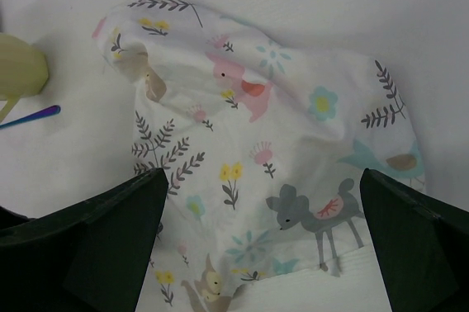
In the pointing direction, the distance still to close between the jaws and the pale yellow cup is 21.3cm.
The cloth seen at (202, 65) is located 14.3cm from the end effector's fingertips.
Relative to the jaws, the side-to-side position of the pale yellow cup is 27.4cm left.
